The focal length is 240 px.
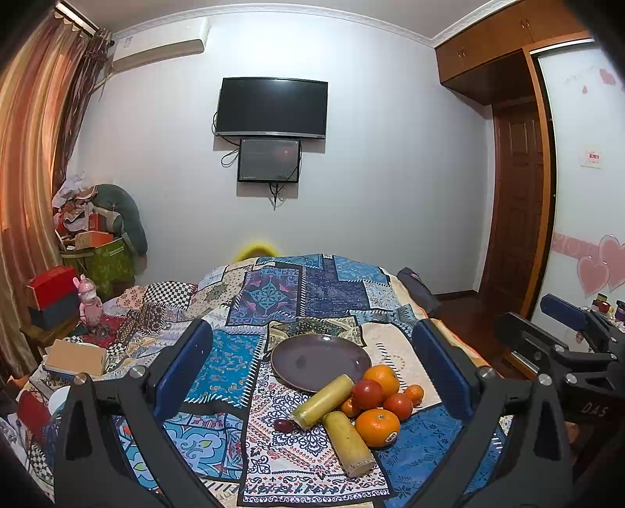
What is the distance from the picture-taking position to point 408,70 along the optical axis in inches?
57.71

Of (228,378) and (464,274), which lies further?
(464,274)

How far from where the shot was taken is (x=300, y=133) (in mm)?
1420

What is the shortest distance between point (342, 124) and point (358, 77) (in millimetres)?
442

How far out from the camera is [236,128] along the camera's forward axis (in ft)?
4.38

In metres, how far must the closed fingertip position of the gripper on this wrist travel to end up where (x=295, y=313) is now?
0.56

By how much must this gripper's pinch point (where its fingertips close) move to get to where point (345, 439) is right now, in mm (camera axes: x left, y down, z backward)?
(-38, 194, -95)

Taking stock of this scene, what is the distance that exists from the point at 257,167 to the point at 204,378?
132.0cm

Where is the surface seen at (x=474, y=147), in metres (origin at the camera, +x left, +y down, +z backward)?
(-1.524, -0.990, -1.741)

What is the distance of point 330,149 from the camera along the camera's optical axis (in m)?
1.55

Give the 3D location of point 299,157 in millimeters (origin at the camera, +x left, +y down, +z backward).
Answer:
(90, -607, -1456)

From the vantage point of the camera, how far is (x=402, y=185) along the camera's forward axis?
1702mm

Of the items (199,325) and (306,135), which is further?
(306,135)

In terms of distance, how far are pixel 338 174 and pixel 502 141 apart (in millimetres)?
1729

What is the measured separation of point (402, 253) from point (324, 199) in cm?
77.7

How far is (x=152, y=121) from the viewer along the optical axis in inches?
49.21

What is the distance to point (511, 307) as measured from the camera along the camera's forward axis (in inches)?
61.57

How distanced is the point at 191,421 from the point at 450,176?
7.297 ft

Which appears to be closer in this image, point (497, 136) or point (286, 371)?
point (286, 371)

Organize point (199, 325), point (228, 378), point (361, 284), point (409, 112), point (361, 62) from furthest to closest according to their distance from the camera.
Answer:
point (409, 112), point (361, 62), point (361, 284), point (228, 378), point (199, 325)

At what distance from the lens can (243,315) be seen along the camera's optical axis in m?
0.64

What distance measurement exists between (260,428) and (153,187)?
1684 millimetres

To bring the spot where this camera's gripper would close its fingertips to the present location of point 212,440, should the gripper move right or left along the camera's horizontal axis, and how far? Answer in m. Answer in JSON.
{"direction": "left", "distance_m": 0.135}

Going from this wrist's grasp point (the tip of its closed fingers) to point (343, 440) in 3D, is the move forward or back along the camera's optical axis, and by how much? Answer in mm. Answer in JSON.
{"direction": "forward", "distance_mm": 95}

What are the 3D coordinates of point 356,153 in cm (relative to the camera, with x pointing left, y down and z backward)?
(-29.8, -69.8, -158.3)

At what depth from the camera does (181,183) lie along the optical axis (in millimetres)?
1415

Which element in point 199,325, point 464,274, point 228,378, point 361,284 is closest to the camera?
point 199,325
